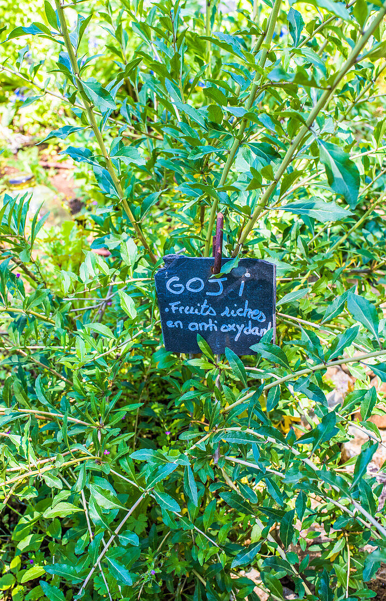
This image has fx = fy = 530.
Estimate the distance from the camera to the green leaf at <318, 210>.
~584 mm
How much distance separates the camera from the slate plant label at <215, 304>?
~712 mm
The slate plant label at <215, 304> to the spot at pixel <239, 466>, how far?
~211 mm
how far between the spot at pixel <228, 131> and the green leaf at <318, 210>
~149 mm
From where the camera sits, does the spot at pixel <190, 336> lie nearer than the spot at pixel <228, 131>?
no
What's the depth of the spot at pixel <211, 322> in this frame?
~723 mm
